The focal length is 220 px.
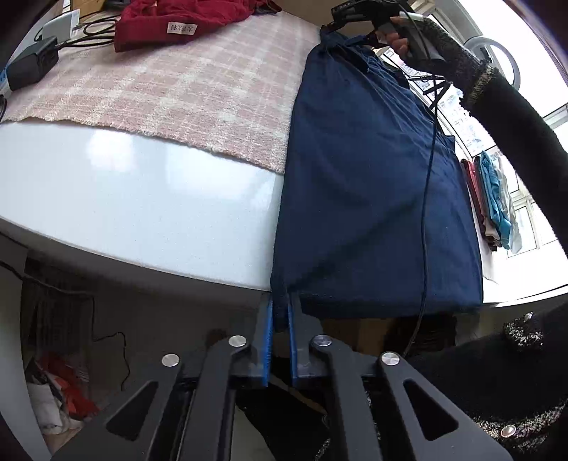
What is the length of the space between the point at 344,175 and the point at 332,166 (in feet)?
0.04

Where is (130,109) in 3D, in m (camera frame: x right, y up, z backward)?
(-0.109, 0.094, -0.107)

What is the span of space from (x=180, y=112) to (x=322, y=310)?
0.17 metres

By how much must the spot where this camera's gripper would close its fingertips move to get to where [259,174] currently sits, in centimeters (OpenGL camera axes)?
(-1.4, 7.8, -0.8)

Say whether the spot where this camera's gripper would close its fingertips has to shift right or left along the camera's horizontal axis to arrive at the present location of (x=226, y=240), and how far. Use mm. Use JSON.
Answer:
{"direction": "left", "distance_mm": 30}

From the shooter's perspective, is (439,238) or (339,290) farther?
(439,238)

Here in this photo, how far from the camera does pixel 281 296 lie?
114 millimetres

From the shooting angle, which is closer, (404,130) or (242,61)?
(242,61)

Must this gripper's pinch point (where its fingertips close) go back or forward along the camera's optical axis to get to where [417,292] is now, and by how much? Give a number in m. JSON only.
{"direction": "forward", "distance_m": 0.040}

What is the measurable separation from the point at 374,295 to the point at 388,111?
28.5 centimetres

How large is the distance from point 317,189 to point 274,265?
0.216 feet

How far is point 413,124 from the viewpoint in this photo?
1.039ft

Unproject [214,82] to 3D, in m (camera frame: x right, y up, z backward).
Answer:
(-0.059, 0.139, -0.148)

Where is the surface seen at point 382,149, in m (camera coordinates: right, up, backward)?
(0.114, 0.102, -0.212)

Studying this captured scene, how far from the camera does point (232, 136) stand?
138mm

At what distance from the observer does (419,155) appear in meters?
0.27

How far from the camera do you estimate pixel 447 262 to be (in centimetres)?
21.5

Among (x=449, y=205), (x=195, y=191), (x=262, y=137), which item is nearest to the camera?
(x=195, y=191)

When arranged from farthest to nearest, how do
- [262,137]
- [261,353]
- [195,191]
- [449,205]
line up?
[449,205], [262,137], [195,191], [261,353]

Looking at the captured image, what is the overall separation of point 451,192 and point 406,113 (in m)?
0.18

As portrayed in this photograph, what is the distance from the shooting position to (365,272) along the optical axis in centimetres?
14.9

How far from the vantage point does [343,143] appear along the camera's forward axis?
0.18 m

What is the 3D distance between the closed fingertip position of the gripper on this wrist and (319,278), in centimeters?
2.6

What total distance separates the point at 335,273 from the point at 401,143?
0.23m

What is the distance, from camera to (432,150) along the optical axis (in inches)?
12.58

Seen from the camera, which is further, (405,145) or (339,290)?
(405,145)

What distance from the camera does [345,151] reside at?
181mm
